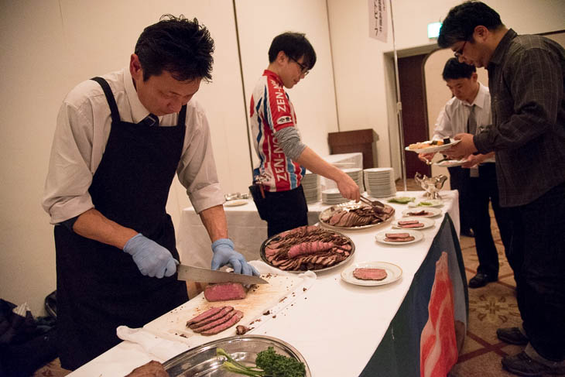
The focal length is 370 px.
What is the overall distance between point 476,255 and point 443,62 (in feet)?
12.7

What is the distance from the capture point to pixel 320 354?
0.93 meters

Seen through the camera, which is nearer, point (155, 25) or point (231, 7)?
point (155, 25)

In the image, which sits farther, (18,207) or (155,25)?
(18,207)

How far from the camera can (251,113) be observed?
2.21 metres

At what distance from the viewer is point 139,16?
138 inches

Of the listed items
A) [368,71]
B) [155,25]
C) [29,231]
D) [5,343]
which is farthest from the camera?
[368,71]

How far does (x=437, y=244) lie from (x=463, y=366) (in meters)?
0.93

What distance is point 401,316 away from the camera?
1.14 meters

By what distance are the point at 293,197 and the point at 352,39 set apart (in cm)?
605

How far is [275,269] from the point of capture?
1.46 metres

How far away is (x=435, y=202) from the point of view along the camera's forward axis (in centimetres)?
230

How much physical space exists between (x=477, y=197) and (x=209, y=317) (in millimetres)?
2714

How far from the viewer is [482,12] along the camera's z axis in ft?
6.09

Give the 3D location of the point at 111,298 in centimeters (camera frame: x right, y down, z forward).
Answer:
(-64, 41, 138)

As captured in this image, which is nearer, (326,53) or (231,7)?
(231,7)

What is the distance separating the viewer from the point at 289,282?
52.6 inches

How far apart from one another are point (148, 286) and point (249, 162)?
3570 mm

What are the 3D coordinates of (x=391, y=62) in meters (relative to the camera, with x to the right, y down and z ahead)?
(2.16, -2.51, 7.40)

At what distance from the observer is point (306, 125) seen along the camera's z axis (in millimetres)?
6375

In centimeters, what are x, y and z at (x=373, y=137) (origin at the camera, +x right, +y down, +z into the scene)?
(166, -93, 680)

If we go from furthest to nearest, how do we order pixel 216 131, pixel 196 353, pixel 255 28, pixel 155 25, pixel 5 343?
1. pixel 255 28
2. pixel 216 131
3. pixel 5 343
4. pixel 155 25
5. pixel 196 353

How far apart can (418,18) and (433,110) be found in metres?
1.64
